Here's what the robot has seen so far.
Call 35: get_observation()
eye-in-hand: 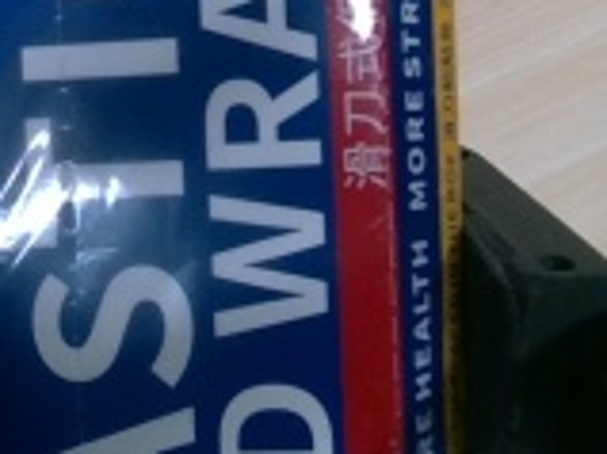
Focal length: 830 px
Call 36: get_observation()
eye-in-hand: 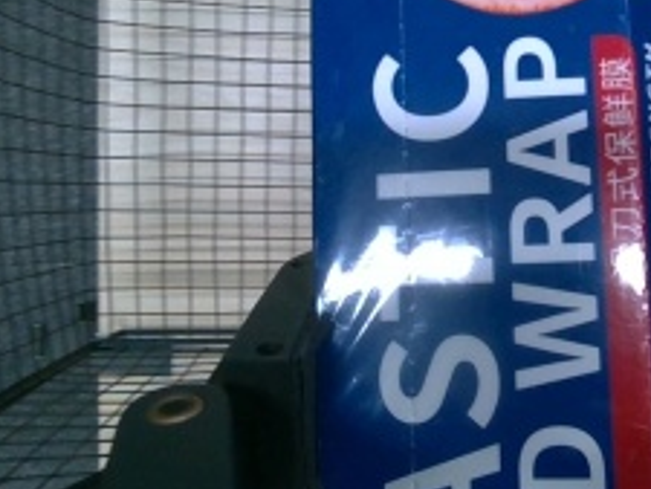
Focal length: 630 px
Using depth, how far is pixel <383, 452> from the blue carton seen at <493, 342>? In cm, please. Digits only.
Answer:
2.0
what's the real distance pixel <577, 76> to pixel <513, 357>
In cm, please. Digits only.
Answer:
3.7
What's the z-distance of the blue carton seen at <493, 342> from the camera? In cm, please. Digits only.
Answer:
7.6
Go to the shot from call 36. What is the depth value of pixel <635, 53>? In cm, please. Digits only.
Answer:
7.5
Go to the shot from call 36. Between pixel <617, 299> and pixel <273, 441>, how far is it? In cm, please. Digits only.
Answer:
4.5
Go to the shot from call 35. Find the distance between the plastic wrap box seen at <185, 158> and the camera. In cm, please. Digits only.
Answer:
7.8
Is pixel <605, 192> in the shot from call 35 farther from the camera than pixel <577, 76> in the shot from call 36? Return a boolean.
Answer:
True
